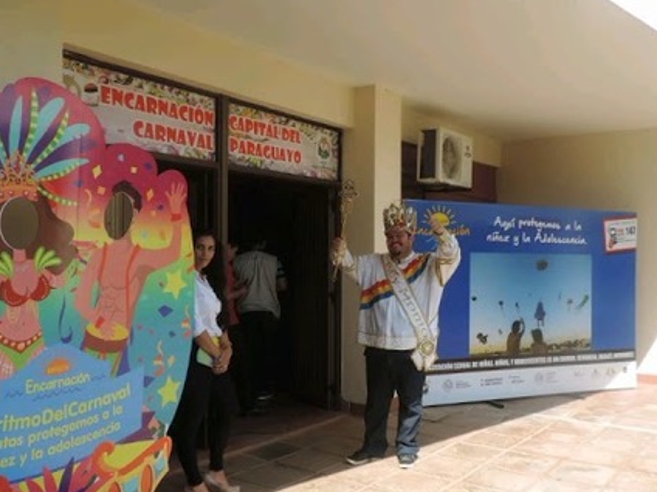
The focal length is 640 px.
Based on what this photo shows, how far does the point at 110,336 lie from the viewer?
268cm

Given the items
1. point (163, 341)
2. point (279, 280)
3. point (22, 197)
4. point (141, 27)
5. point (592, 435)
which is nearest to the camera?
point (22, 197)

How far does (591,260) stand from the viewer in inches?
249

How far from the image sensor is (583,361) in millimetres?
6213

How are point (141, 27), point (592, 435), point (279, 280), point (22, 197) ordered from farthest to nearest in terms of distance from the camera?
point (279, 280) → point (592, 435) → point (141, 27) → point (22, 197)

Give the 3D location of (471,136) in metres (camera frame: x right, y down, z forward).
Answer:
(1.61, -1.22, 7.15)

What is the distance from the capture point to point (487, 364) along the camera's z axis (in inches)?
226

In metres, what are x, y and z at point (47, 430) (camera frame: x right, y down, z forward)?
(-1.04, 0.69, 2.44)

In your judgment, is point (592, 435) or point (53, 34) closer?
point (53, 34)

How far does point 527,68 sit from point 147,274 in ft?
11.0

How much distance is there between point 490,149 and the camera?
25.0 feet

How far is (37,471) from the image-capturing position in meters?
2.42

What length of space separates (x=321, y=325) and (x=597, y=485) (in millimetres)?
2574

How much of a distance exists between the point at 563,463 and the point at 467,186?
10.4ft

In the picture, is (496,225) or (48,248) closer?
(48,248)

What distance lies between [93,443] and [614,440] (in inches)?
148

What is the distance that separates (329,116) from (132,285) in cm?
280

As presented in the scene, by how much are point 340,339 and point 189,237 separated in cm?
271

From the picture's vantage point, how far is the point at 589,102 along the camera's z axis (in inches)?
228

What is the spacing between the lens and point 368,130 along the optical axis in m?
5.33

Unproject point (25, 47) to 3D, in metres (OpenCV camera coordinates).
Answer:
(-1.37, -0.90, 3.04)

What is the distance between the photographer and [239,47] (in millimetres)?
4394

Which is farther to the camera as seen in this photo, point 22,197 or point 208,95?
point 208,95
